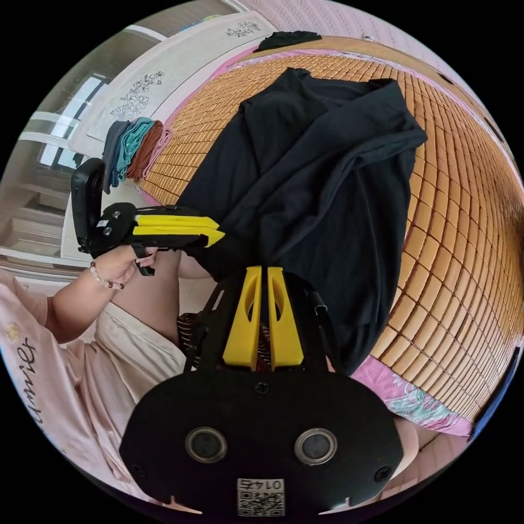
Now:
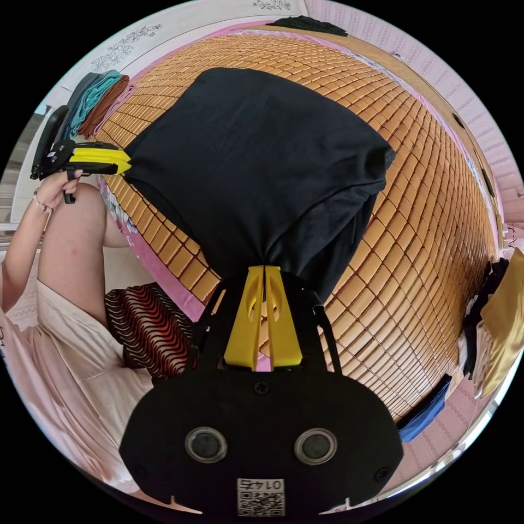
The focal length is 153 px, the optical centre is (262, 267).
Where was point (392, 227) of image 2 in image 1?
[438, 206]
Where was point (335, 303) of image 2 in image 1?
[404, 298]
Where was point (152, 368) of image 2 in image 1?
hidden
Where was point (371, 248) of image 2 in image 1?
[426, 232]
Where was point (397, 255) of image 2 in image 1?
[452, 233]
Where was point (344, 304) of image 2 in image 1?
[413, 298]
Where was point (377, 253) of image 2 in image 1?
[434, 236]
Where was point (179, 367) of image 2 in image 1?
hidden
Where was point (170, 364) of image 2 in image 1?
hidden
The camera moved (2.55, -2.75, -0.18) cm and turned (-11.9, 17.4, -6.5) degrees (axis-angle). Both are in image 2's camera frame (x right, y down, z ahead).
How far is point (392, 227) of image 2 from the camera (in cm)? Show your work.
In image 1: (438, 206)
Lens distortion: too large to triangulate
Depth ≈ 16.7 cm
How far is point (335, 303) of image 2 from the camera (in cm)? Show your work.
In image 1: (404, 298)
Lens distortion: too large to triangulate
Depth ≈ 18.0 cm
